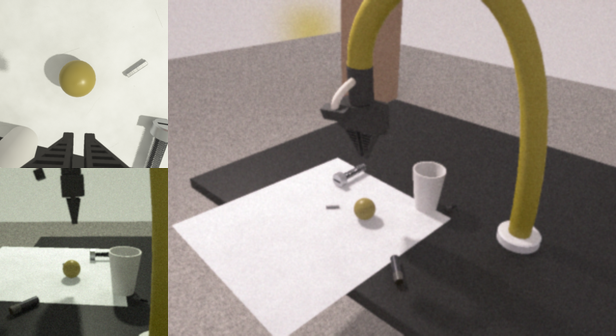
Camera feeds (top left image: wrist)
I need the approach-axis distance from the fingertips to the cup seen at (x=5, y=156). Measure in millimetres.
Around 74 millimetres.
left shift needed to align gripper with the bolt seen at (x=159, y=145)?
No.
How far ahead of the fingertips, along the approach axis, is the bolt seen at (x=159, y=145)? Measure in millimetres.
Around 123 millimetres.
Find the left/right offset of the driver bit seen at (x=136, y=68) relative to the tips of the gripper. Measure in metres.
0.078 metres to the right.
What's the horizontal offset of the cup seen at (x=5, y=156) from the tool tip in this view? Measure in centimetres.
9.2 centimetres to the left.
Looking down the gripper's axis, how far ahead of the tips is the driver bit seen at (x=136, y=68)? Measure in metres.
Around 0.138 metres.
